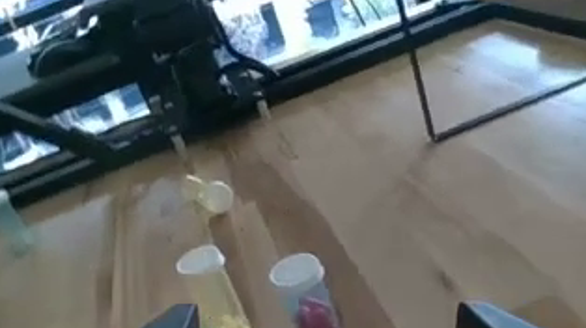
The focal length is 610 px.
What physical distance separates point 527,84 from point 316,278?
364 mm

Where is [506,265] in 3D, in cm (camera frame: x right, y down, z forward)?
(12.6, 6.0, 35.6)

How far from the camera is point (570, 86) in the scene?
54.0 cm

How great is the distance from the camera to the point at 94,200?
0.67 m

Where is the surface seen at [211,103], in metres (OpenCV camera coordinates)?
(-0.097, -0.071, 0.727)

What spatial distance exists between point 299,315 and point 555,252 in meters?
0.16

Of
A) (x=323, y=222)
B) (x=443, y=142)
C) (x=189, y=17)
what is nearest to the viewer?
(x=323, y=222)

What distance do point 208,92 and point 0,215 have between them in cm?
26.8

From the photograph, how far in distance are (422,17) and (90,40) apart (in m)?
0.57

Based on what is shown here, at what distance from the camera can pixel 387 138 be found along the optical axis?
56.6cm

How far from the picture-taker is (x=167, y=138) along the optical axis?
740mm

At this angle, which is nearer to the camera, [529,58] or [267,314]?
[267,314]

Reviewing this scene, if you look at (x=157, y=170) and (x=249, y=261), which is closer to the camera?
(x=249, y=261)

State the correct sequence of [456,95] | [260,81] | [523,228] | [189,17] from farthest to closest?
[260,81] > [189,17] > [456,95] > [523,228]

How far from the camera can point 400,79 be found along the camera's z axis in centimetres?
69.2

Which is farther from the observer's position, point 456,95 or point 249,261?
point 456,95

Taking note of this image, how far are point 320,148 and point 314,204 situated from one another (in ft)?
0.36

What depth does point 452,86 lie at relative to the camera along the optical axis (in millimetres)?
625

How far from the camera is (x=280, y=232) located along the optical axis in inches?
18.57

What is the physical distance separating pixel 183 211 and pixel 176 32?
22.2 centimetres

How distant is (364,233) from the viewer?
1.416 feet

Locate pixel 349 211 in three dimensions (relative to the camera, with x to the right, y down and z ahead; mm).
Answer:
(44, 37, 468)

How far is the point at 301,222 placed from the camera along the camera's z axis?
0.48 metres
